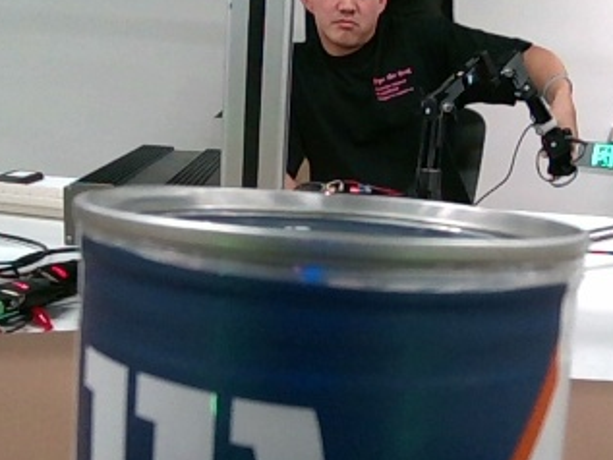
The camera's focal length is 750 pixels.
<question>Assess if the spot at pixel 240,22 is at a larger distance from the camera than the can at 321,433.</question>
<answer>yep</answer>
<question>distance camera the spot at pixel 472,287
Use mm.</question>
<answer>The camera is 85 mm from the spot at pixel 472,287.</answer>
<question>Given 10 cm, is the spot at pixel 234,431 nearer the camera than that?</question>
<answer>yep</answer>
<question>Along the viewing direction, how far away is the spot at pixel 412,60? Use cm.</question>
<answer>Approximately 164 cm.</answer>
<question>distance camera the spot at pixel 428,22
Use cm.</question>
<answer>167 cm, roughly.</answer>
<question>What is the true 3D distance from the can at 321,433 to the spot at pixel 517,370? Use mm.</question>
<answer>approx 25 mm</answer>
